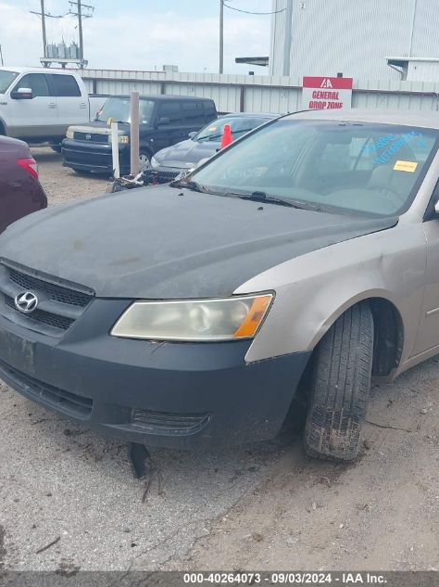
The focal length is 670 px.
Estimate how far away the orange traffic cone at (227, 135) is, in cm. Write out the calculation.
Opposite edges: (226, 123), (224, 148)
Real span ≈ 39.6 cm
Span in the image = √((226 − 224)² + (148 − 123)²) = 25 px
Distance from the camera = focal length × real span ÷ span in the image = 670 × 39.6 ÷ 25 = 1061.3 cm
